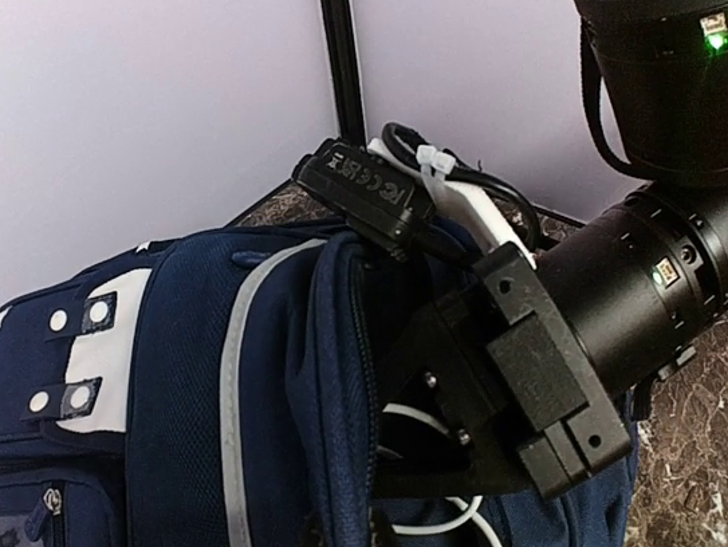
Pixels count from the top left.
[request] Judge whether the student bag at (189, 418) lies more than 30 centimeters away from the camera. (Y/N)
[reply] N
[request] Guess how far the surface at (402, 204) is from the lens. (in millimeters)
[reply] About 157 millimeters from the camera.
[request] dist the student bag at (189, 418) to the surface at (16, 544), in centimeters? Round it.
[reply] Around 16 centimeters.
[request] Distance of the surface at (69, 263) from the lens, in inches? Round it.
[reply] The surface at (69, 263) sits about 17 inches away.
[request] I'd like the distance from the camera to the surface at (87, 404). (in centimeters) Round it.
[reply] Depth: 20 centimeters.
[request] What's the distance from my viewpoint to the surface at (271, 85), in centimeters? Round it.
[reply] About 57 centimeters from the camera.
